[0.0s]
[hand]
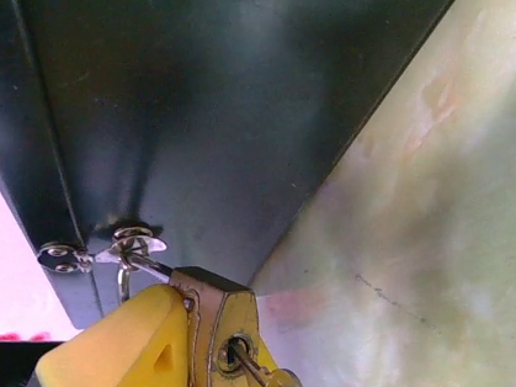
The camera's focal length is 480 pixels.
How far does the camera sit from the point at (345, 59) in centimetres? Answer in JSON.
{"result_cm": 9.7}
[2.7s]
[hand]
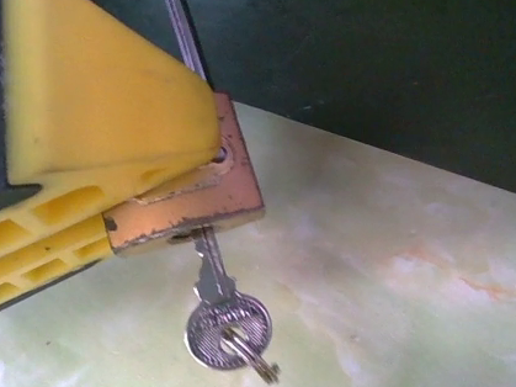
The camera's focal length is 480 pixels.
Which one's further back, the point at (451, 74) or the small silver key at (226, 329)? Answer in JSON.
{"result": "point at (451, 74)"}
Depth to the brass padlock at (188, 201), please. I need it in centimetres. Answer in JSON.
{"result_cm": 8.8}
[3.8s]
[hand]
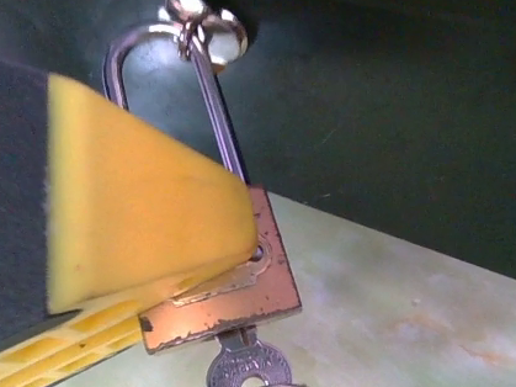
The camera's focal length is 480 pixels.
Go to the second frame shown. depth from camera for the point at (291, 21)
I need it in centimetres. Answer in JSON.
{"result_cm": 13.0}
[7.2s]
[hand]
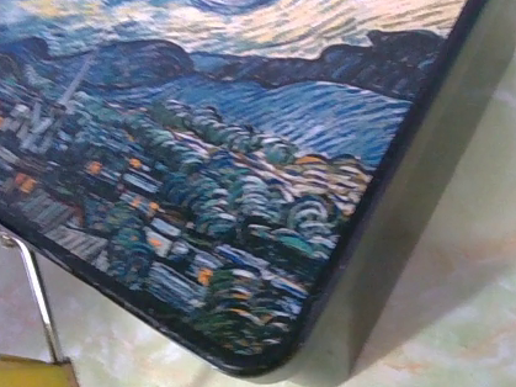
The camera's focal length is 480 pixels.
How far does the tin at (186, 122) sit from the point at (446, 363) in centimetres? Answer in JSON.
{"result_cm": 11.9}
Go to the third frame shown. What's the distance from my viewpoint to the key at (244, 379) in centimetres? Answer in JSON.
{"result_cm": 8.8}
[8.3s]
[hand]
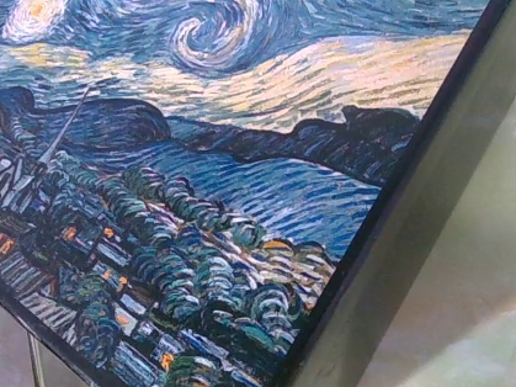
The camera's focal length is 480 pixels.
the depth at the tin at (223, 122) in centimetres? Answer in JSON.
{"result_cm": 13.4}
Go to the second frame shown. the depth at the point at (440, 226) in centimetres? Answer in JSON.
{"result_cm": 13.9}
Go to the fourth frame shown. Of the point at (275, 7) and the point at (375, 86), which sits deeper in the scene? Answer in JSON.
{"result": "point at (275, 7)"}
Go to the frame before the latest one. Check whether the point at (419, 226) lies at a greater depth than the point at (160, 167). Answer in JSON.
{"result": true}
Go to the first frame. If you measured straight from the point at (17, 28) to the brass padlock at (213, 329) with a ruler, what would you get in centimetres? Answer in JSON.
{"result_cm": 6.6}
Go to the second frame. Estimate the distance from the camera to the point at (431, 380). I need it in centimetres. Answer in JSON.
{"result_cm": 12.1}
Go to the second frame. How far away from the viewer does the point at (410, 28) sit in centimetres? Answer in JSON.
{"result_cm": 11.3}
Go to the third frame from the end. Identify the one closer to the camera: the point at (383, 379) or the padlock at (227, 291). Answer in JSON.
{"result": "padlock at (227, 291)"}
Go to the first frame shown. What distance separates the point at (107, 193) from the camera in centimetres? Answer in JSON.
{"result_cm": 12.3}
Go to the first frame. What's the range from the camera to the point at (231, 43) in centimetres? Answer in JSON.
{"result_cm": 8.7}
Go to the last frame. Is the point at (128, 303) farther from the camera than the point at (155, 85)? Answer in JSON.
{"result": false}
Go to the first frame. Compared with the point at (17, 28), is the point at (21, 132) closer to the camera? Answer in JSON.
{"result": false}
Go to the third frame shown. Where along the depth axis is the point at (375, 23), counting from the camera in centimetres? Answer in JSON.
{"result_cm": 10.3}
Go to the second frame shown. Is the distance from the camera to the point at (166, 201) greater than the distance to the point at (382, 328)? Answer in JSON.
{"result": false}
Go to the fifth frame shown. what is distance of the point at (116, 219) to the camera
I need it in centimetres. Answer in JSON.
{"result_cm": 13.3}
